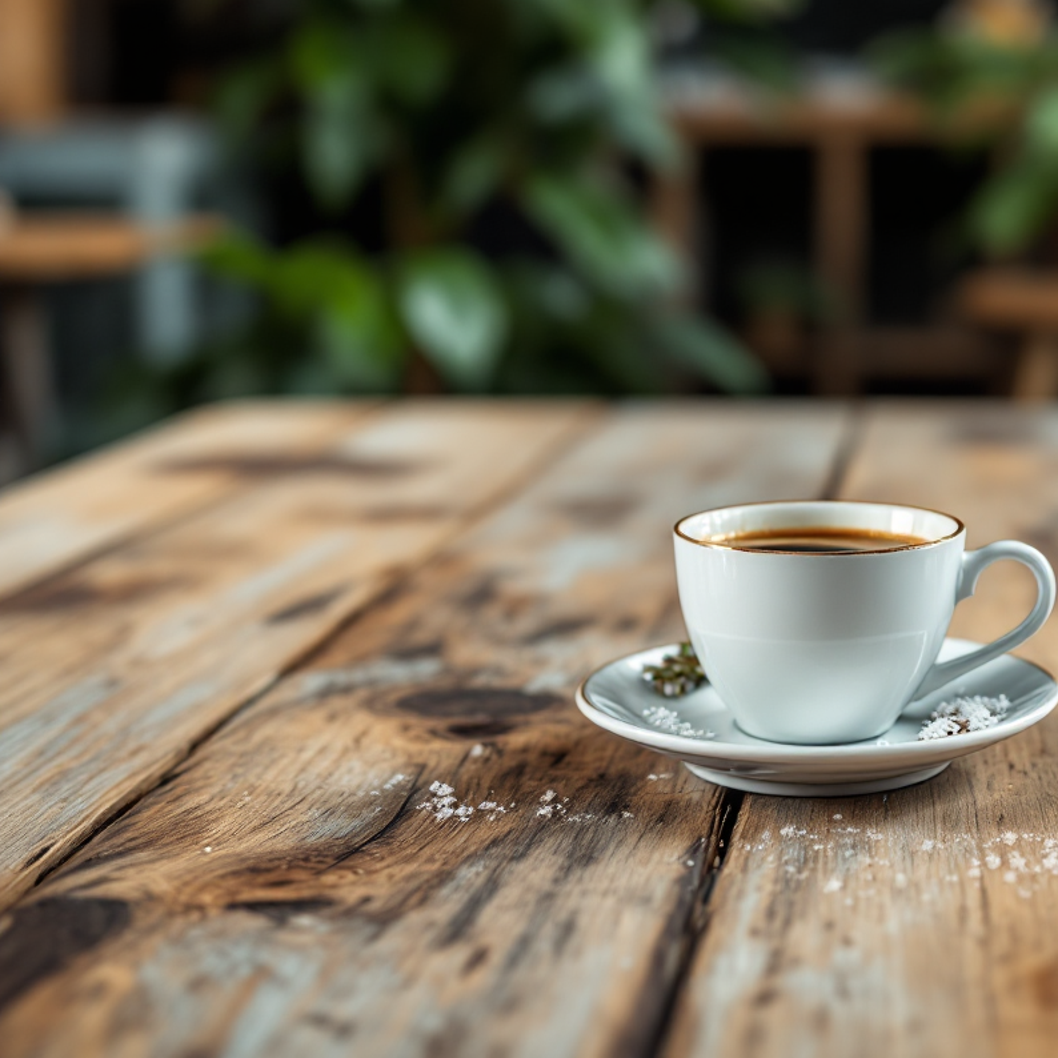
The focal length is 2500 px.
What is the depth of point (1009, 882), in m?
0.688
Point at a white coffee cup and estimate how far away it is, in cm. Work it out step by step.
Position in the image: (834, 614)
Endpoints: (689, 621), (1052, 601)
Size in the image = sqrt((1052 - 689)**2 + (621 - 601)**2) = 364 px
Real size ~ 11.0 cm
Depth = focal length * real size / size in the image = 2500 * 11.0 / 364 = 75.5 cm
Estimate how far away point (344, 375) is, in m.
2.417
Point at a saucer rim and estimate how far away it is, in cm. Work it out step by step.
Position in the image: (812, 752)
Endpoints: (578, 708), (1050, 713)
Size in the image = sqrt((1050 - 578)**2 + (713 - 708)**2) = 472 px
Real size ~ 13.6 cm
Depth = focal length * real size / size in the image = 2500 * 13.6 / 472 = 72.0 cm
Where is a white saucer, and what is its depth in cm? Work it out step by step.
Position in the image: (808, 765)
Endpoints: (598, 726), (1056, 706)
Size in the image = sqrt((1056 - 598)**2 + (726 - 706)**2) = 458 px
Real size ~ 13.7 cm
Depth = focal length * real size / size in the image = 2500 * 13.7 / 458 = 74.8 cm
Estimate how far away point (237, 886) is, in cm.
68.7
